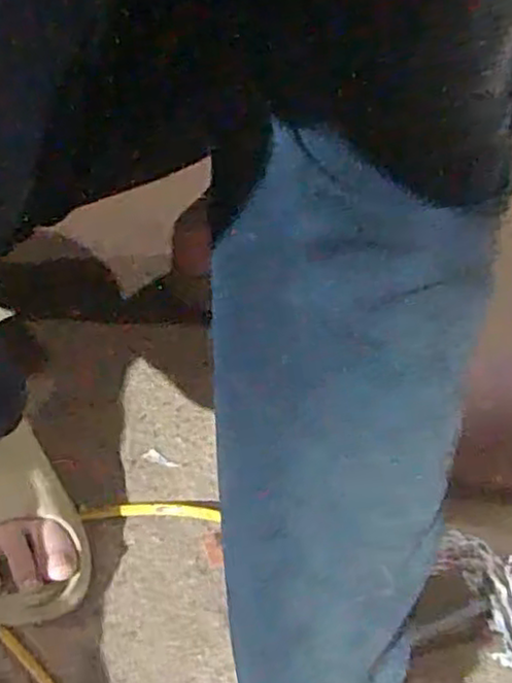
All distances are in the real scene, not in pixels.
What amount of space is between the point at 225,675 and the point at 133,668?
5.3 cm

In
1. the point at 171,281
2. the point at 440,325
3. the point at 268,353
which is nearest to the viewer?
the point at 440,325

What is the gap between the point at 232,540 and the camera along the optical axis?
27.1cm

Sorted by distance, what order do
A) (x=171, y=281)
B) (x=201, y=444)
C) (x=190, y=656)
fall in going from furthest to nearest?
(x=171, y=281)
(x=201, y=444)
(x=190, y=656)

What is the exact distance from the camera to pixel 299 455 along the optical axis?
0.260 m

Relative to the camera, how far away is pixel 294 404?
0.262 m

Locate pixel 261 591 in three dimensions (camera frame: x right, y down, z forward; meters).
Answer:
(0.002, 0.093, 0.262)

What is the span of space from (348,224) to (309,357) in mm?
47

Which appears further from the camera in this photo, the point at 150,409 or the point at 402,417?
the point at 150,409

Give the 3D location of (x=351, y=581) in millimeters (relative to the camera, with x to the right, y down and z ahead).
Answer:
(34, 85, 252)

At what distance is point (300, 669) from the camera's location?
0.248 metres

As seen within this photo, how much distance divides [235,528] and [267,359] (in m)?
0.066

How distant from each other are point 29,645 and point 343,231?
0.307 meters

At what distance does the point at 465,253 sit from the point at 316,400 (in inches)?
2.62

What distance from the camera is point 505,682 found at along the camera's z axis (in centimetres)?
40.7

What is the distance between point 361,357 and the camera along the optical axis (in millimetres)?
248

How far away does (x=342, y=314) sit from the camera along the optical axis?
0.252m

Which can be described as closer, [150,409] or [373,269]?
[373,269]

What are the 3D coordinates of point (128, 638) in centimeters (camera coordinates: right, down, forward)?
(-7.5, 17.6, 40.6)

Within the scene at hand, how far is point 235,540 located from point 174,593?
183 millimetres

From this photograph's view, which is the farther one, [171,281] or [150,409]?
[171,281]

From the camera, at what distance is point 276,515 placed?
0.262 meters

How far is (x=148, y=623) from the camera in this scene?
0.415m
